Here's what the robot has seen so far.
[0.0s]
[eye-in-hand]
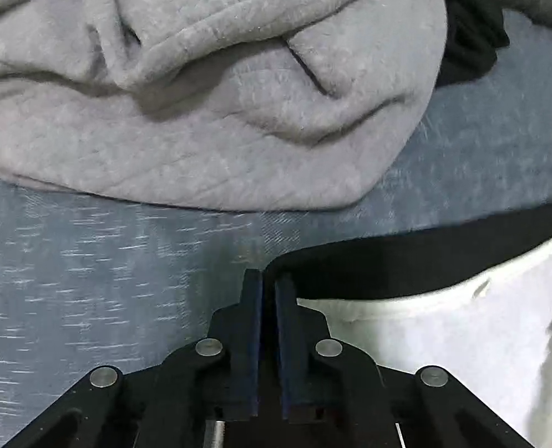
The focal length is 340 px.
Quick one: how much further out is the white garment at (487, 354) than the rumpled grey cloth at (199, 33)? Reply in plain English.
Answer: 2.6 centimetres more distance.
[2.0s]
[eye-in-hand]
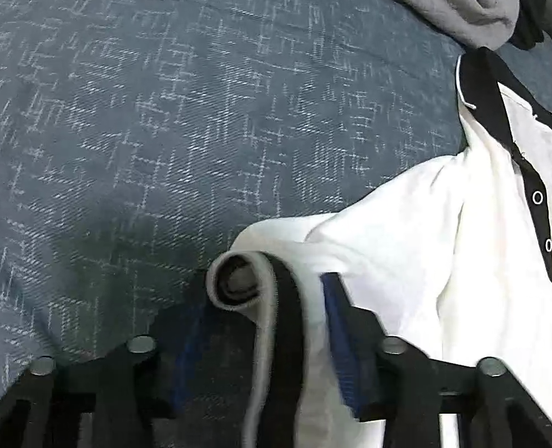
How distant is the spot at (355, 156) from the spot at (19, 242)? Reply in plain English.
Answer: Somewhere around 16.1 centimetres.
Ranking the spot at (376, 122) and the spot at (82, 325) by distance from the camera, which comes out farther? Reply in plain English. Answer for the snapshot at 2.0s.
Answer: The farther one is the spot at (376, 122).
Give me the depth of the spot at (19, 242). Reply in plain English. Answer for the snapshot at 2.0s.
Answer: Looks like 10.2 centimetres.
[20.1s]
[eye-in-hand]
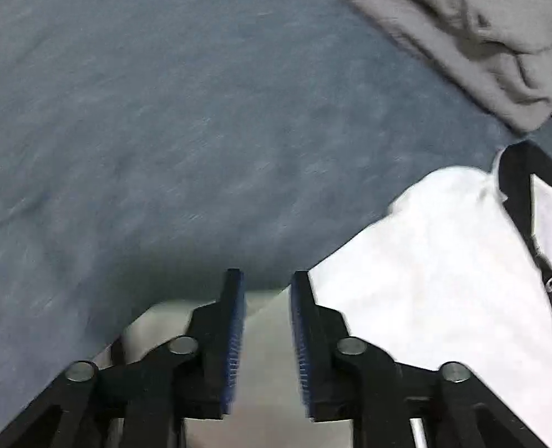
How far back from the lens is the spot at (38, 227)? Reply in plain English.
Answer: Roughly 13.6 centimetres.
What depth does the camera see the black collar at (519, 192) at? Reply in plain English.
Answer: 24.3 centimetres or so.
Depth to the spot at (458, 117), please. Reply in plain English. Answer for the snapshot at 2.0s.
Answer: Maybe 22.7 centimetres.
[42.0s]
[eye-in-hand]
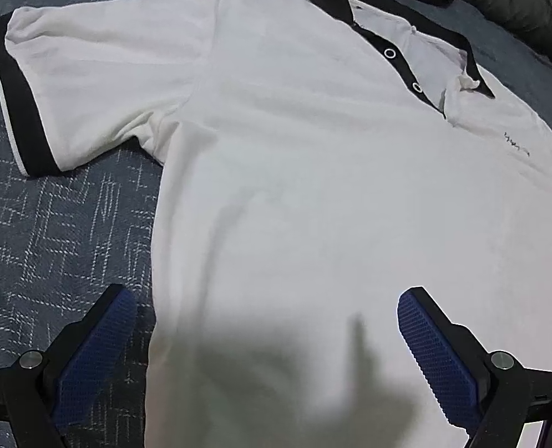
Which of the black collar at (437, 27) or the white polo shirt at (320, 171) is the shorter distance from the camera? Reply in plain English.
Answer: The white polo shirt, I think.
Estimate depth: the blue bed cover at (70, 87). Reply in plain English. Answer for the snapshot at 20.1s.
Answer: It's about 16.3 centimetres away.
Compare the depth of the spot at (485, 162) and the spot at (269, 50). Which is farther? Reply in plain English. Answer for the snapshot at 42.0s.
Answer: the spot at (485, 162)
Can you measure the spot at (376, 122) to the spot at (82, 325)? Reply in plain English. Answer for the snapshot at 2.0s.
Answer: 18.0 centimetres or so.
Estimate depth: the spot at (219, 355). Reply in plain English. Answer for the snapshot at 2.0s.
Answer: Around 12.2 centimetres.
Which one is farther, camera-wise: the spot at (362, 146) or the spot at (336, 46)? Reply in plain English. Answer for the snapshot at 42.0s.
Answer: That's the spot at (336, 46).
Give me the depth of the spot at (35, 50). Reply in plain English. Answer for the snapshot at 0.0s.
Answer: Around 13.3 centimetres.
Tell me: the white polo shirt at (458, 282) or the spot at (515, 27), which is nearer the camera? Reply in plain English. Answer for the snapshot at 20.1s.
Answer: Should be the white polo shirt at (458, 282).
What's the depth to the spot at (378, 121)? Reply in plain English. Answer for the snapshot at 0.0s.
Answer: Roughly 16.9 centimetres.
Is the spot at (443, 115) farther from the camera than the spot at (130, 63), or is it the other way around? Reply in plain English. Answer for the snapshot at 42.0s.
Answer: The spot at (443, 115) sits farther back.
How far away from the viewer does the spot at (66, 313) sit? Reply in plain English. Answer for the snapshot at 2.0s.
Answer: About 10.4 centimetres from the camera.
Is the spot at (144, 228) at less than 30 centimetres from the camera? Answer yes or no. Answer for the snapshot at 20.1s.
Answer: Yes.
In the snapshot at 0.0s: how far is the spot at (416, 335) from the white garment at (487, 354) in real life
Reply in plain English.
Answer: That's roughly 5.9 centimetres.
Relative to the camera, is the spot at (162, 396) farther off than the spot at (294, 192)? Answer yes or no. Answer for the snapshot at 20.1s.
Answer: No.
